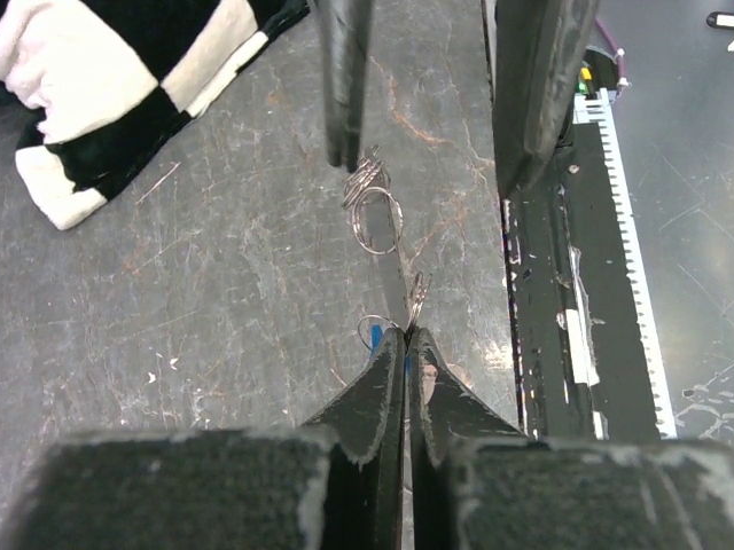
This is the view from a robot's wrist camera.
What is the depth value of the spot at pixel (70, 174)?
roughly 57.6 cm
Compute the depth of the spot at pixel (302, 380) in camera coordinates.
roughly 47.5 cm
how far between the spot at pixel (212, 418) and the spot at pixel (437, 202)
roughly 30.8 cm
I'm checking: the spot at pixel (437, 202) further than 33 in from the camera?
nope
